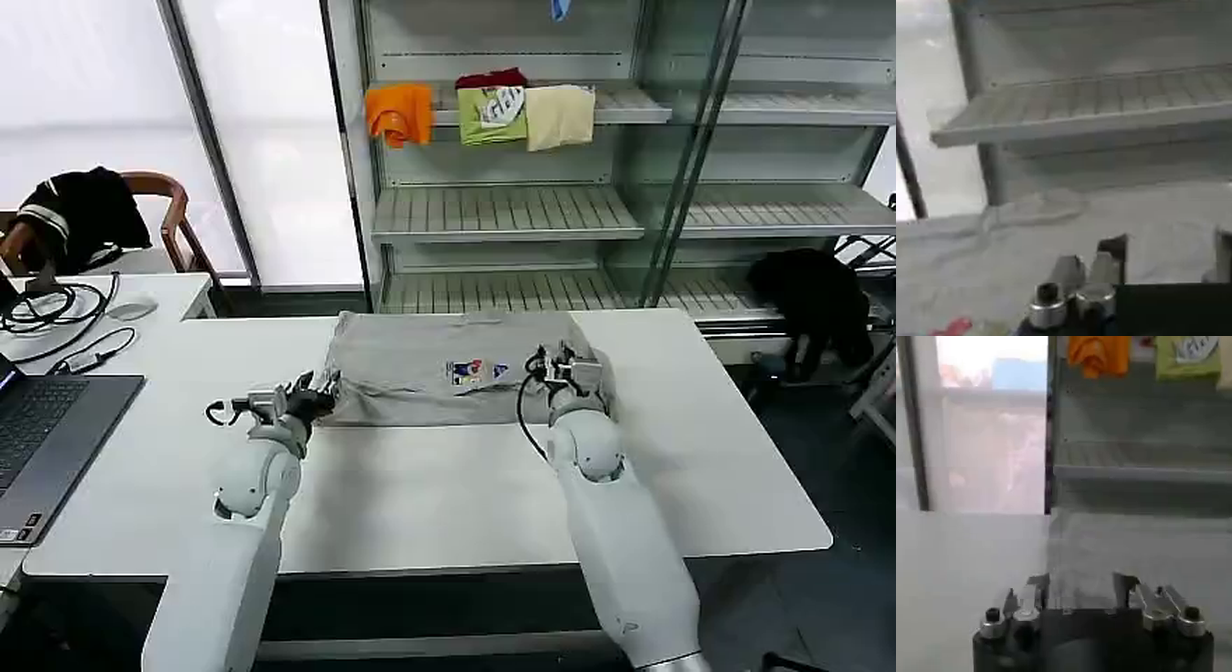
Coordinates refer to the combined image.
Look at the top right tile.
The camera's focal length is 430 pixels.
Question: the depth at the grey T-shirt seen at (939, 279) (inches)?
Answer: approx. 14.6 in

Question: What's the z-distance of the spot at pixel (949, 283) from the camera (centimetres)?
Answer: approx. 36.3 cm

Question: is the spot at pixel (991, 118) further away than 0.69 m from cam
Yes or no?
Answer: yes

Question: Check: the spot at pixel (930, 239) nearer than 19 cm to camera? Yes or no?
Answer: no

